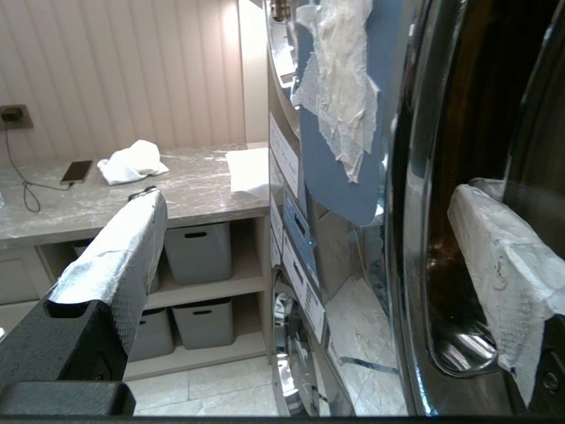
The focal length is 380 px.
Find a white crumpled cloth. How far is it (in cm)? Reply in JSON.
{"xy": [132, 162], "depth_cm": 137.4}
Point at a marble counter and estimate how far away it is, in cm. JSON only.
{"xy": [76, 206], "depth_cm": 124.8}
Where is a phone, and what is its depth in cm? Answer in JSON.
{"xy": [76, 171], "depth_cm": 143.9}
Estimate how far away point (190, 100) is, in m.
1.490
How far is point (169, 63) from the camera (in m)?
1.399
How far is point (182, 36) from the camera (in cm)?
136.1
